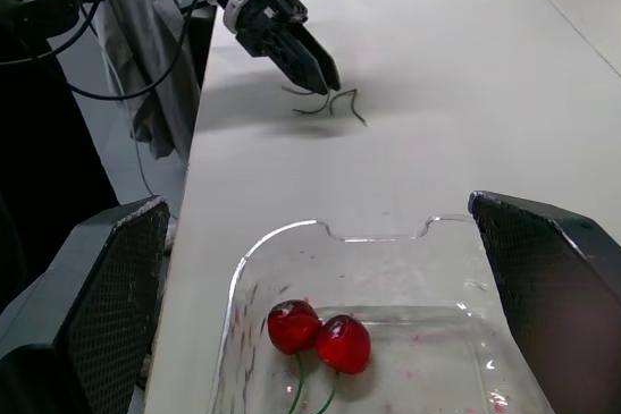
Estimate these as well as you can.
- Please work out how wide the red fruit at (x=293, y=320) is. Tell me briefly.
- Something like 30 mm.
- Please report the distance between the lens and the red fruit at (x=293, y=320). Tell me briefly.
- 257 mm or so.
